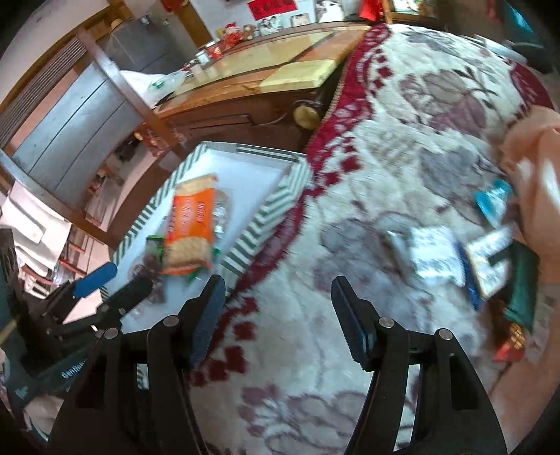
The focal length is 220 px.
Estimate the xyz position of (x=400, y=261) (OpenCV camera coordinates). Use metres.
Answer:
(0.110, 0.029, 0.170)

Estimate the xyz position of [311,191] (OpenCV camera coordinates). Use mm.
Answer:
(43, -47, 267)

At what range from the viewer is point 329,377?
15.3 centimetres

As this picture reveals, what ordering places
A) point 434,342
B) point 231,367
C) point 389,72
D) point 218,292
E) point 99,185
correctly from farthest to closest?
point 99,185 → point 389,72 → point 231,367 → point 218,292 → point 434,342

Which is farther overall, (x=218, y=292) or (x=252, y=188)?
(x=252, y=188)

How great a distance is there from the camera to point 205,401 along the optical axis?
17.0cm

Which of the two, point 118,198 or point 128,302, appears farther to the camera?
point 118,198

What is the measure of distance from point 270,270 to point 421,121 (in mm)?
348

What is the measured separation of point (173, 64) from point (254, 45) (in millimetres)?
1714

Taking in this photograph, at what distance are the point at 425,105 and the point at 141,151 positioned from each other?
100.89 inches

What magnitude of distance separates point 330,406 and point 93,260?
1901 millimetres

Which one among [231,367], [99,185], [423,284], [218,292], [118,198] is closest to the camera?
[218,292]

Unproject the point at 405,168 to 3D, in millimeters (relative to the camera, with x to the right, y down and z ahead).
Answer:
(160, -76, 228)

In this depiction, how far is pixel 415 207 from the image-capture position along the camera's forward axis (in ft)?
0.658

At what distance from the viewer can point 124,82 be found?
33.6cm

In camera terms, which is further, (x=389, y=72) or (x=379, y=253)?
(x=389, y=72)

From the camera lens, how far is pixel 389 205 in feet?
0.703

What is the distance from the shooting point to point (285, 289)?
21.2 cm

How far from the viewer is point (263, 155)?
28.2 cm

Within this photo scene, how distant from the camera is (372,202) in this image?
0.733 ft

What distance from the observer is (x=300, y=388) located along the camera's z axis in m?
0.155

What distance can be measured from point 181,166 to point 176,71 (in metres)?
1.232

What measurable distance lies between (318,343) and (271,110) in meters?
0.620
